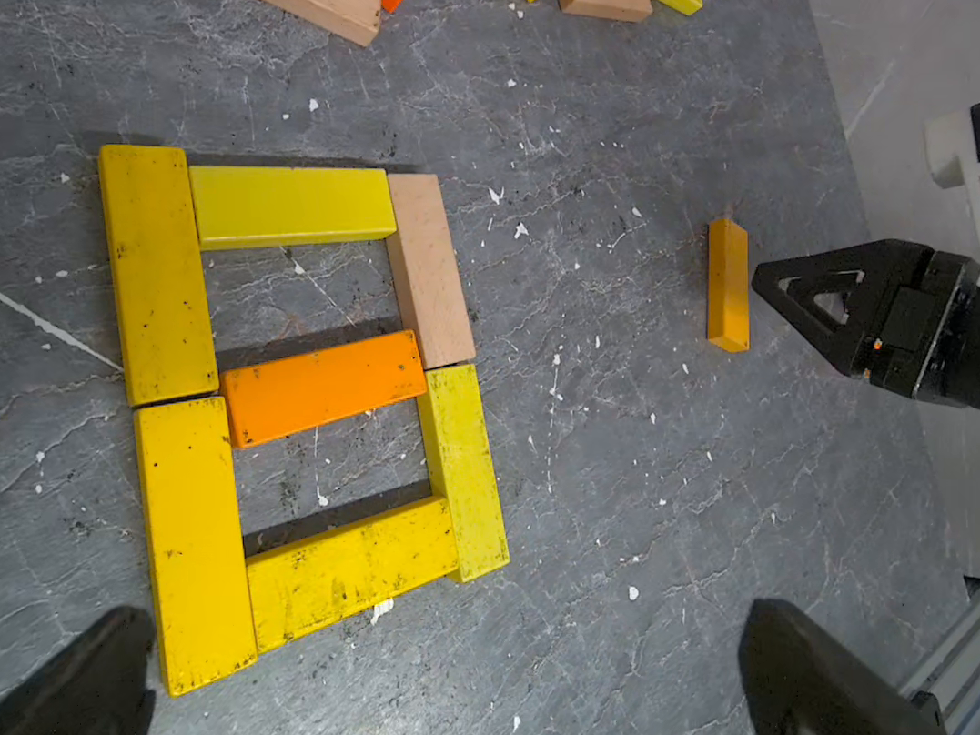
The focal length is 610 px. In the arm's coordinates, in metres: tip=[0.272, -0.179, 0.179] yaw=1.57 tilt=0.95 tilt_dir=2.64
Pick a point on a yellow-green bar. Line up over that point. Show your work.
Yellow-green bar: at (261, 206)
Spot straight below the gripper: (212, 579)
Error right in the image ~ 0.003 m
Error up in the image ~ 0.133 m
Image right, in the arm's axes = (cos(yaw), sin(yaw)) = (cos(1.57), sin(1.57)) = (0.001, 1.000)
Image up, in the arm's axes = (-sin(yaw), cos(yaw)) = (-1.000, 0.001)
Move = error right * image right + error up * image up = 0.003 * (0.001, 1.000) + 0.133 * (-1.000, 0.001) = (-0.133, 0.003) m
New position = tip + move = (0.272, -0.179) + (-0.133, 0.003) = (0.139, -0.176) m
Length of the move = sqrt((-0.133)**2 + 0.003**2) = 0.133 m
Lined up before moving (within 0.02 m)? 0.133 >= 0.02, so no
